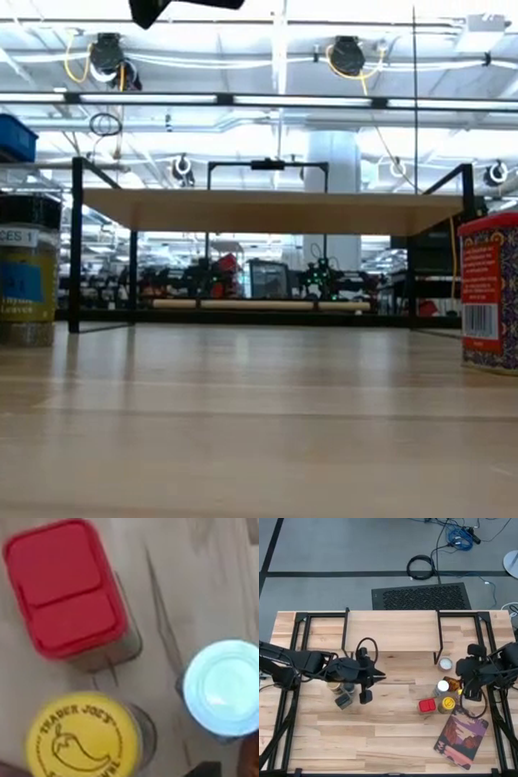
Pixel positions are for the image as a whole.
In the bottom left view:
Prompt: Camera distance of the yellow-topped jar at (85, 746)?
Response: 22.6 cm

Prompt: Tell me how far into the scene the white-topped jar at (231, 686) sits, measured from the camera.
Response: 22.3 cm

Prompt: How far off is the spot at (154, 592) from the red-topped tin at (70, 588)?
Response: 9.1 cm

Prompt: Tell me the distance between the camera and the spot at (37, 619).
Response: 26.7 cm

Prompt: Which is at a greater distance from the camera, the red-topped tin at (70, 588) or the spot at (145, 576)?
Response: the spot at (145, 576)

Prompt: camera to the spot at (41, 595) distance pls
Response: 26.9 cm

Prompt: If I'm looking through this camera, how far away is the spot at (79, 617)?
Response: 26.5 cm

